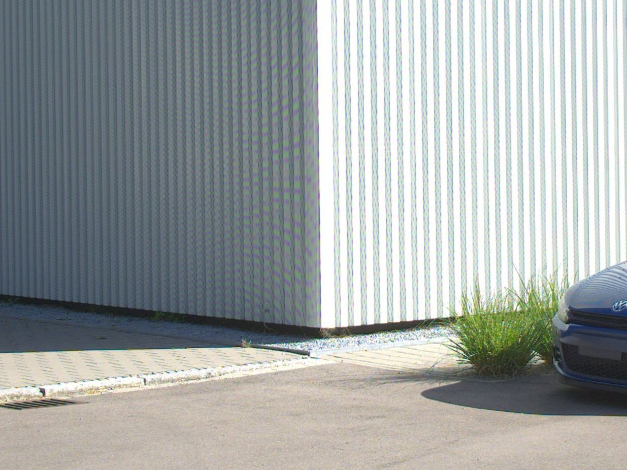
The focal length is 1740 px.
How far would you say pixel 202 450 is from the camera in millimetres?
9905

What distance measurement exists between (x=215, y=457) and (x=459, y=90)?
22.0 feet

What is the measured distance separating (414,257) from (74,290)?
452 cm

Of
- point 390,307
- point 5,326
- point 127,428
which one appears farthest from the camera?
point 5,326

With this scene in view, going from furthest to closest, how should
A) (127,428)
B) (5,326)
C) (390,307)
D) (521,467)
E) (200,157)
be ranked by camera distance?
(5,326), (200,157), (390,307), (127,428), (521,467)

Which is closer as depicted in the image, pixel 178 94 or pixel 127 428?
pixel 127 428

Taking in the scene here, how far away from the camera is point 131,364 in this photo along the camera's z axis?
46.8 feet

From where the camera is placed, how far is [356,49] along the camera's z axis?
14.9m

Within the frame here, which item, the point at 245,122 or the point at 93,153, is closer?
the point at 245,122

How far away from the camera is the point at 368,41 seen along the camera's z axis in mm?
14967

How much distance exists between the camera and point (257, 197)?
15613mm

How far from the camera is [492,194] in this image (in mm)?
15885

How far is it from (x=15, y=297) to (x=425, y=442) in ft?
32.4

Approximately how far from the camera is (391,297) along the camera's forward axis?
15.2 meters

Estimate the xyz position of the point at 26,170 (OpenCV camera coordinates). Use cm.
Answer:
(-312, -70, 1893)

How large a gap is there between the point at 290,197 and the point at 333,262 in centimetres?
78

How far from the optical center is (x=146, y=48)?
55.6 feet

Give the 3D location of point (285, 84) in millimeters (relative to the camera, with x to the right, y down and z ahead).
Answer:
(-249, -1313, 15257)

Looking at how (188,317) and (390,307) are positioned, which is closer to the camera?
(390,307)

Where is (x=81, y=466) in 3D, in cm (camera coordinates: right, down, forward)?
(-124, 123, 935)

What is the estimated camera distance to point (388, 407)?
38.2ft

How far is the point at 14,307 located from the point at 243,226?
4.30 m

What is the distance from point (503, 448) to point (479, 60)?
654cm
